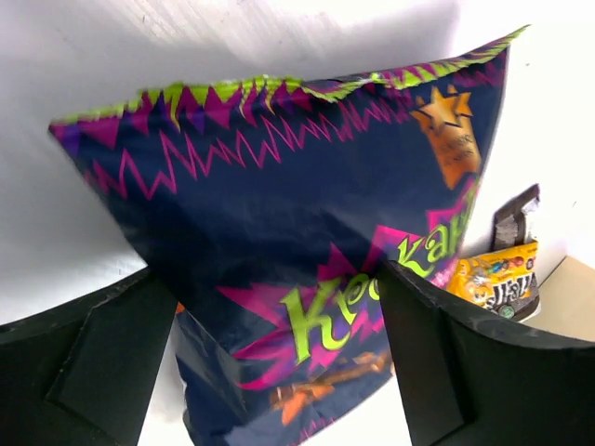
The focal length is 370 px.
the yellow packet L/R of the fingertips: Right.
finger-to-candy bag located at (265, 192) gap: 1.9 inches.
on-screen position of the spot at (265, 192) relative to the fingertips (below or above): Above.
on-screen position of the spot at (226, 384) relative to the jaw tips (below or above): Below.
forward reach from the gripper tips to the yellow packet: 3.5 inches.
